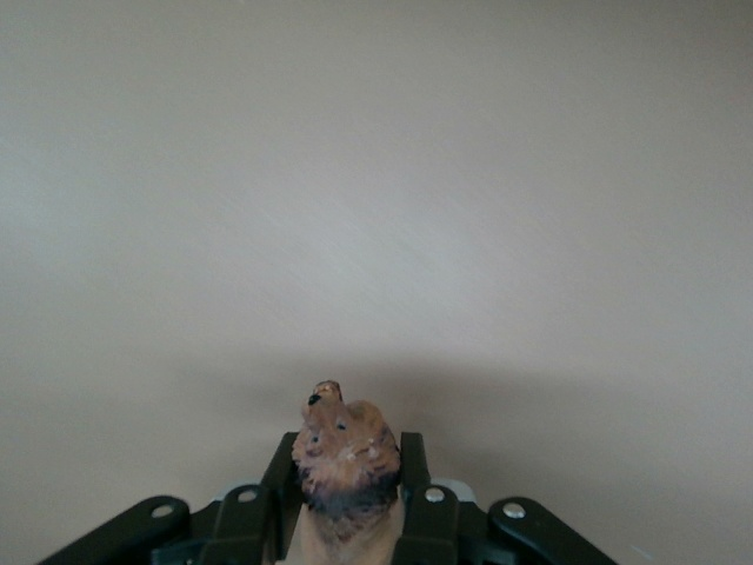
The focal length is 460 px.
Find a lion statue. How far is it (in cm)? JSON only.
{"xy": [345, 452], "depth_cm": 13.2}
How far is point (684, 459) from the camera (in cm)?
21.9
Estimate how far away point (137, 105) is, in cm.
24.2
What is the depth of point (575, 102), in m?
0.230
